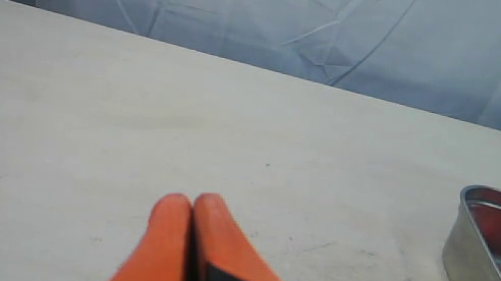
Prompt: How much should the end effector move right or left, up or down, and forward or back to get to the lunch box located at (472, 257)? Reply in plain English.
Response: The hand-frame displacement from the fingertips to the lunch box located at (472, 257) is 20.3cm right, 16.0cm down and 19.9cm forward.

